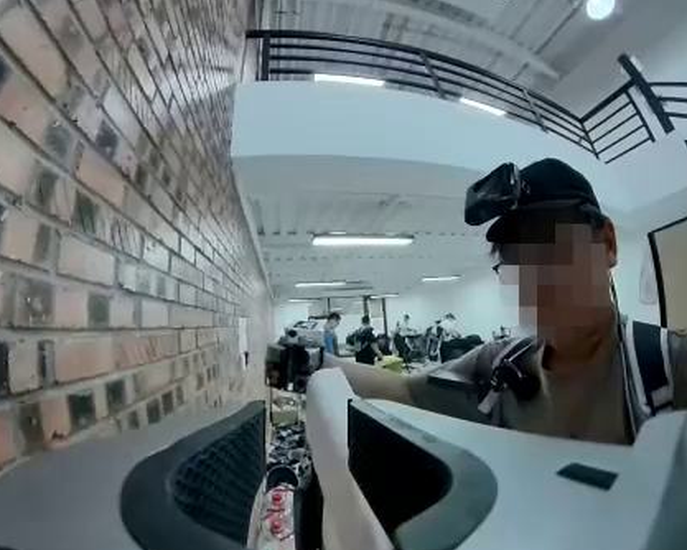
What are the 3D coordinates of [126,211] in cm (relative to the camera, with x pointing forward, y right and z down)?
(29.7, -33.7, -10.4)

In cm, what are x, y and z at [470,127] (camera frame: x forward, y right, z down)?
(166.2, 98.0, -110.3)

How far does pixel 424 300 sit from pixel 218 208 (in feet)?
19.281

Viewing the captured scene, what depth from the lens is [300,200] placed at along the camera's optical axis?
8.739ft

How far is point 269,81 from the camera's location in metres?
1.326

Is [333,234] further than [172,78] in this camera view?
Yes

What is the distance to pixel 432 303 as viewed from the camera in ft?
20.045

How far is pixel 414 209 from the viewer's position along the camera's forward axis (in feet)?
10.583

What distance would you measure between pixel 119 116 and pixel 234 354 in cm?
113.2

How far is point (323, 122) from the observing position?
1344 mm

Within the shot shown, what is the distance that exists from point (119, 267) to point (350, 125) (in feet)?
4.809

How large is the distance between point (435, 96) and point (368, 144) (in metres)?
1.171

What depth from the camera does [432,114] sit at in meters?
1.582

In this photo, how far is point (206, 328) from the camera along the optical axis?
722mm

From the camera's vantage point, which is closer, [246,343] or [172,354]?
[172,354]

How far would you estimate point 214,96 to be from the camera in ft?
2.643

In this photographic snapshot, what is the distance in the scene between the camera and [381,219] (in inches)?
134.09

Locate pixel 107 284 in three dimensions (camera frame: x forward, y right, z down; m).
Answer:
(0.252, -0.321, 0.011)

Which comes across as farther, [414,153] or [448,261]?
[448,261]

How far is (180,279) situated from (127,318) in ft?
0.798

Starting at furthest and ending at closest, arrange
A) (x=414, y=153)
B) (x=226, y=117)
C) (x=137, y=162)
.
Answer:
(x=414, y=153) > (x=226, y=117) > (x=137, y=162)

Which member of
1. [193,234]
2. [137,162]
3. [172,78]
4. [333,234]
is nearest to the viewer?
[137,162]

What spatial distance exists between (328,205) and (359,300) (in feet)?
11.521
